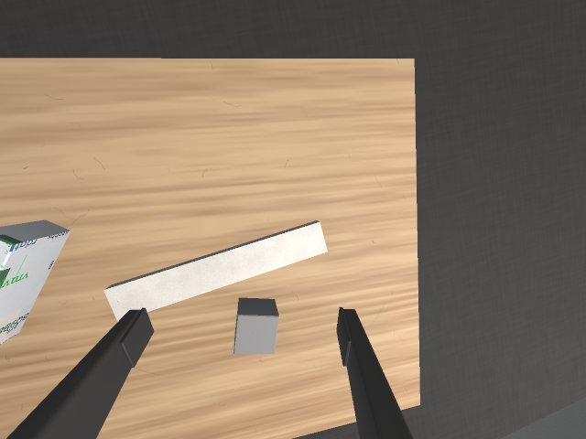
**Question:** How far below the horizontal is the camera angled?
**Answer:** roughly 77 deg

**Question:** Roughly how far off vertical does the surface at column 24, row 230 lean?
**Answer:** roughly 0 deg

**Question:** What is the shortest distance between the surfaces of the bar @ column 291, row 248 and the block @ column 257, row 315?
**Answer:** roughly 1.5 cm

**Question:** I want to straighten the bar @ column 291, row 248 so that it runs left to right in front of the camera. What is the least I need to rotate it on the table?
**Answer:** roughly 16 deg

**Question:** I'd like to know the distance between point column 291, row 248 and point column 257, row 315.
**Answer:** roughly 5.2 cm

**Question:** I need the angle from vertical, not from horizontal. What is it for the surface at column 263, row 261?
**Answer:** roughly 90 deg

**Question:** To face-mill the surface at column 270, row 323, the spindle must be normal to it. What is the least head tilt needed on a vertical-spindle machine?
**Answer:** roughly 0 deg

